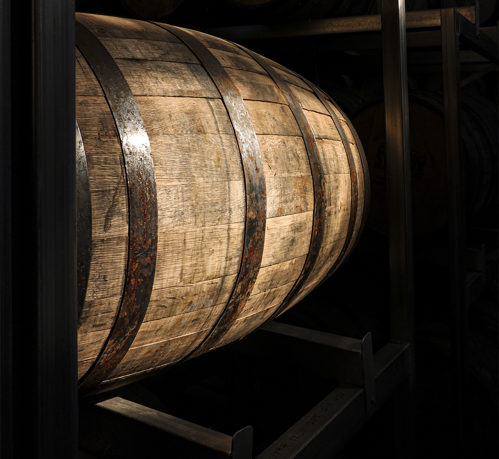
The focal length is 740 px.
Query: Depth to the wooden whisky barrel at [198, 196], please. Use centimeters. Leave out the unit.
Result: 135.5
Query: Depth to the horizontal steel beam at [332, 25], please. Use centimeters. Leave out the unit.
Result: 273.0
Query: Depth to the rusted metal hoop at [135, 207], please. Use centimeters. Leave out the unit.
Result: 127.5
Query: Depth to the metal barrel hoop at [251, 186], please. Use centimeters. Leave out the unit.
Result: 143.4
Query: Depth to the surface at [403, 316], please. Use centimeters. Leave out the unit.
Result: 230.7
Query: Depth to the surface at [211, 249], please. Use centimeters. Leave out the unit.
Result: 139.2
